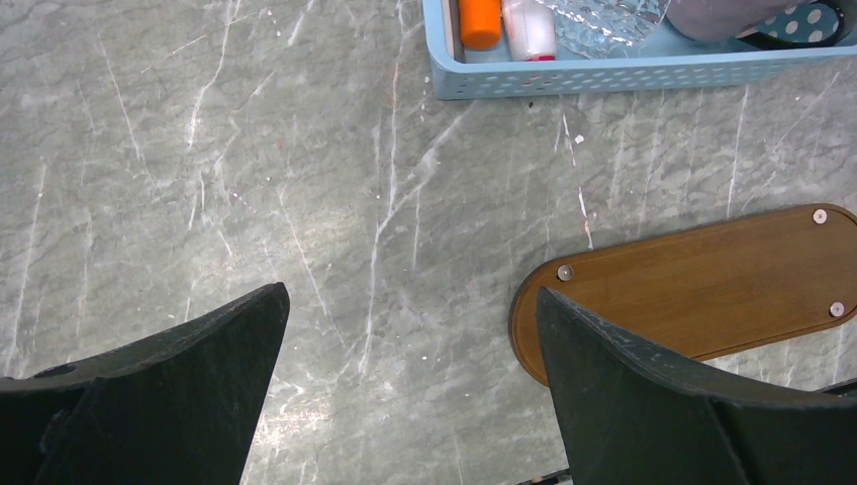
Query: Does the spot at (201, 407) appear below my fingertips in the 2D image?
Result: yes
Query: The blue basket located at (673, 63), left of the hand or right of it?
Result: right
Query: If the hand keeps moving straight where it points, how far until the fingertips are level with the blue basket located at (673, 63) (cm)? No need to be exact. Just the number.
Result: 18
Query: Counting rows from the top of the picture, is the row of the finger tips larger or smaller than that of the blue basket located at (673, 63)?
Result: larger
